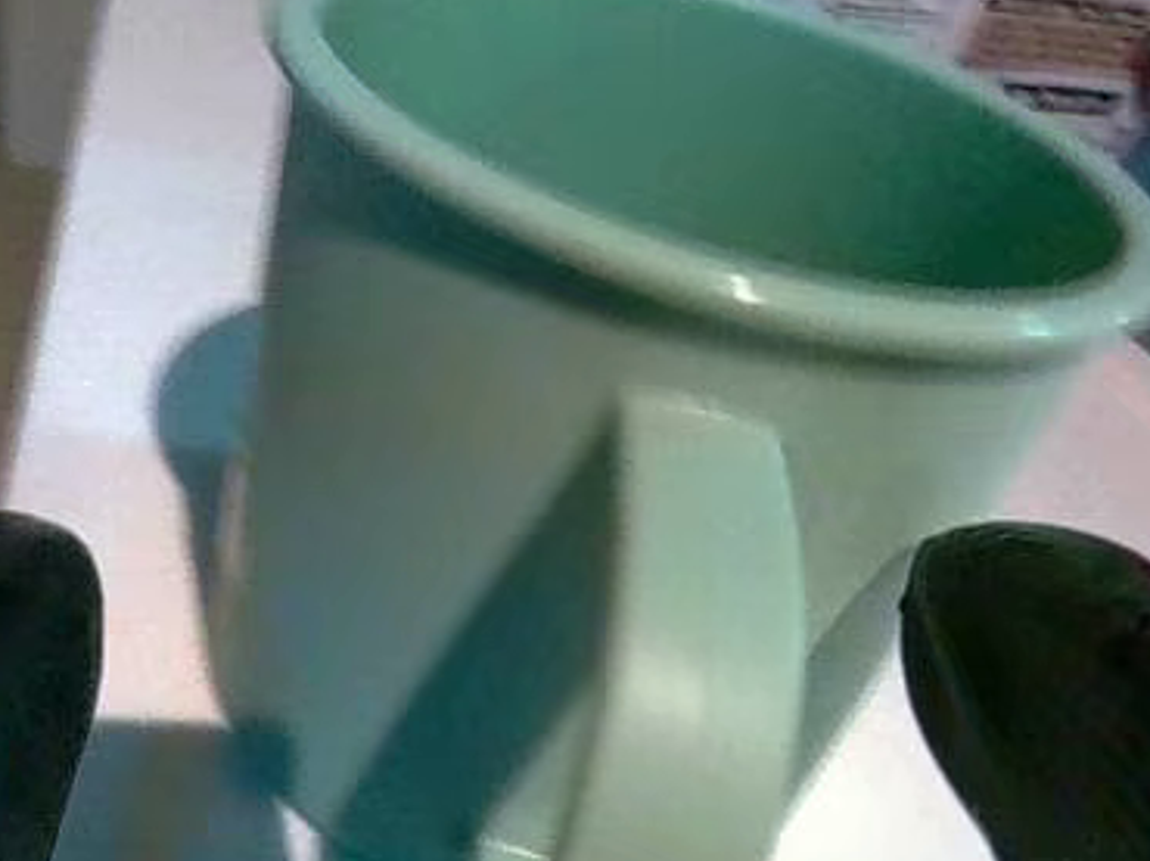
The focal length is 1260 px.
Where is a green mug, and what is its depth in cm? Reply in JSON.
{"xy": [679, 299], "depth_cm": 8.5}
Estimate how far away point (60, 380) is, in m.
0.194
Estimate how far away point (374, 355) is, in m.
0.105
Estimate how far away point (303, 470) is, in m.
0.118
